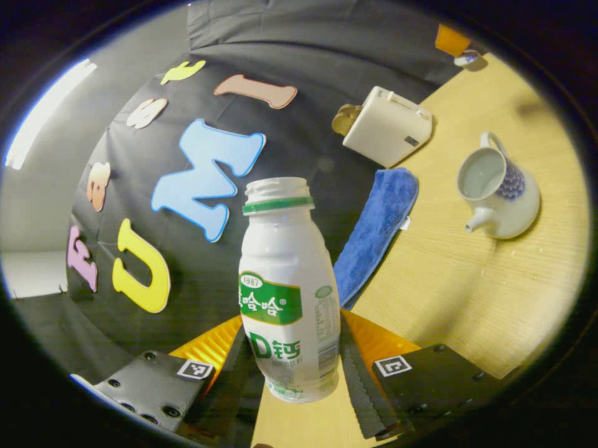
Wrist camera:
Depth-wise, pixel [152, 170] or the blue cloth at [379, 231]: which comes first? Closer: the blue cloth at [379, 231]
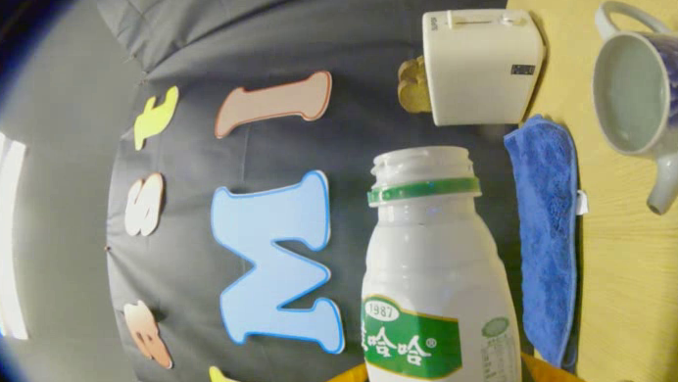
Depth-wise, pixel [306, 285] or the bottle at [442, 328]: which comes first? Closer: the bottle at [442, 328]
